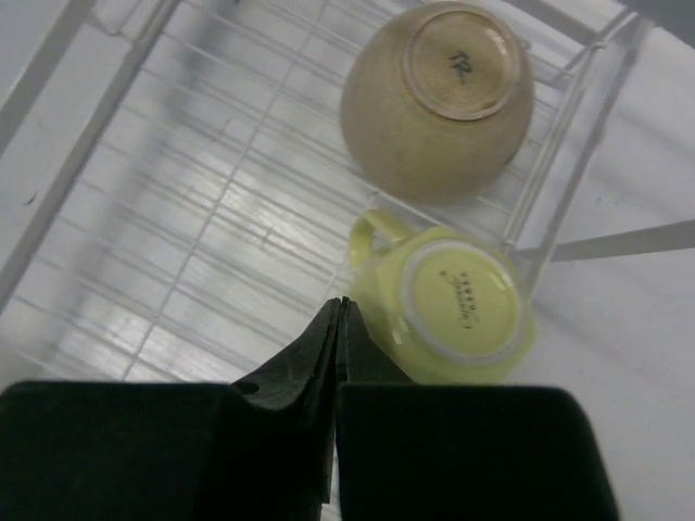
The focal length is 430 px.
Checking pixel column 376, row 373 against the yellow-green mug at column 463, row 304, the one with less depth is pixel column 376, row 373.
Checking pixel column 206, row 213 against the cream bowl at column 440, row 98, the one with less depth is the cream bowl at column 440, row 98.
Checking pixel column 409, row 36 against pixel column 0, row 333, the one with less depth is pixel column 409, row 36.
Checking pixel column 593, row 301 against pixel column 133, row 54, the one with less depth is pixel column 133, row 54.
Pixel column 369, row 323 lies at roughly 148 millimeters from the camera.
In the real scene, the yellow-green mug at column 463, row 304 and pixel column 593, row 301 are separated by 223 millimeters, point to point.
